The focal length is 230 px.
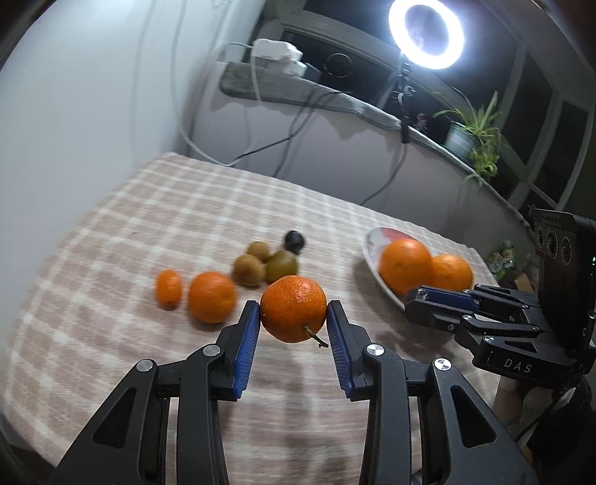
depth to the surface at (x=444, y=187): 0.559 m.
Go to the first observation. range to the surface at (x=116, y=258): 0.164 m.
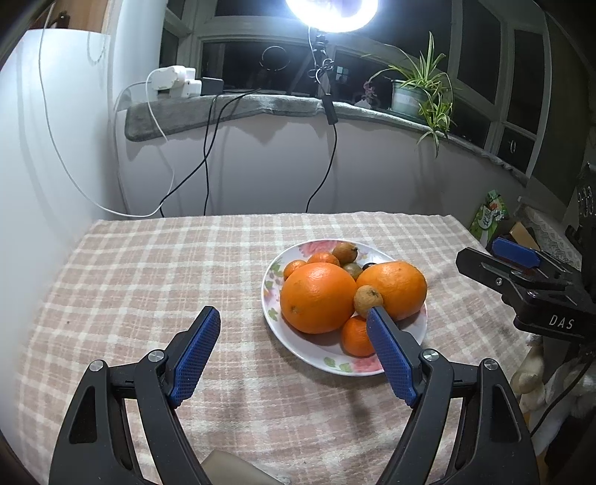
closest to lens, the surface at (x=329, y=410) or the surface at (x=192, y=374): The surface at (x=192, y=374).
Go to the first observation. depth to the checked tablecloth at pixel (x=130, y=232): 0.196 m.
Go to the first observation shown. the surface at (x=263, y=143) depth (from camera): 0.499 m.
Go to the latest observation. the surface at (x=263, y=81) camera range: 1.169 m.
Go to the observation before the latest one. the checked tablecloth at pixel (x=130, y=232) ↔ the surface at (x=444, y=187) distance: 0.737 m.
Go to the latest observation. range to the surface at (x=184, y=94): 0.350 m.
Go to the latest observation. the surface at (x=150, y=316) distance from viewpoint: 0.202 m.
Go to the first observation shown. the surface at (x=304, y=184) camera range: 0.570 m.
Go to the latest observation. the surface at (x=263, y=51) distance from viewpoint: 1.048 m.
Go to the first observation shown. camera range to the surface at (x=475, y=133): 0.465 m.
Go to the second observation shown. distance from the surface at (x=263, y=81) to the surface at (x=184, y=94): 1.104 m.
